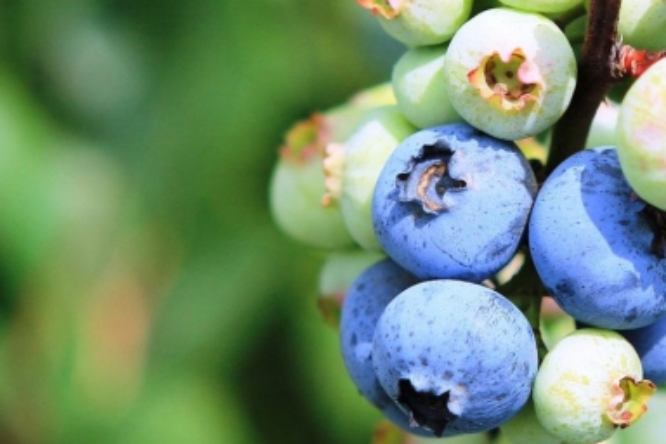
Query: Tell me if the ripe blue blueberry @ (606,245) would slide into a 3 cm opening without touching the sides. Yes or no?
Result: yes
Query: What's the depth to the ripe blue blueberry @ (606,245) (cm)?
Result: 15.0 cm
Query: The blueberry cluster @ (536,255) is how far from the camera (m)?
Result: 0.152 m
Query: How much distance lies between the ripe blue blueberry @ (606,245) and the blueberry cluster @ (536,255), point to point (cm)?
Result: 0.6 cm
